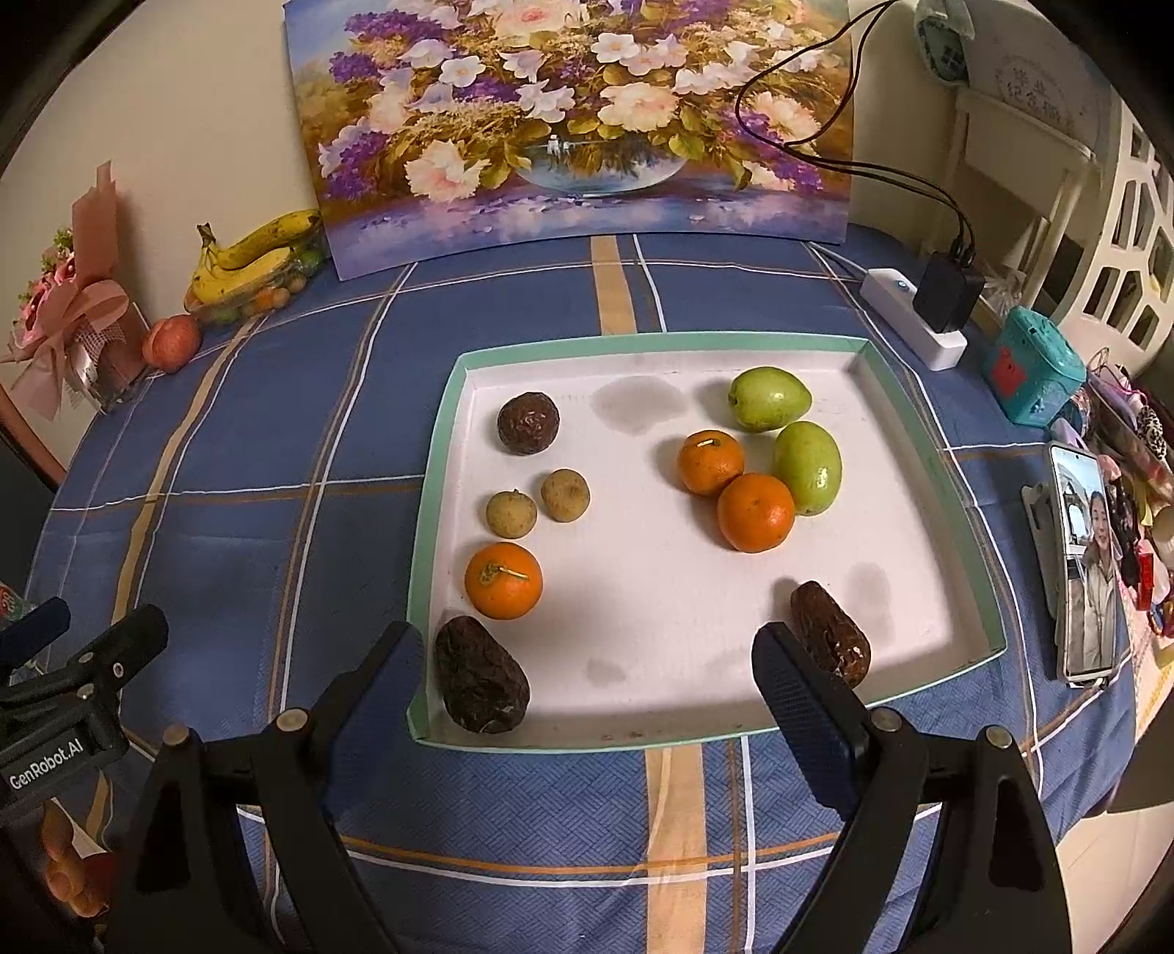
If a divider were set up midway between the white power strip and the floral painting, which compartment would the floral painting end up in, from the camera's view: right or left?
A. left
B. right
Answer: A
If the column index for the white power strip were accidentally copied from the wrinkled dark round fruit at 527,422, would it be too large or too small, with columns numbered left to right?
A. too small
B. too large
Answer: A
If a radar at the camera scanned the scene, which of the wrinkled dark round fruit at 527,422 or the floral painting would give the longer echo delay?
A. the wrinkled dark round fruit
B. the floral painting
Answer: B
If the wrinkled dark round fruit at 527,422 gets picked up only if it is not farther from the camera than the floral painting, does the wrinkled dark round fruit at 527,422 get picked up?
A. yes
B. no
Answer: A
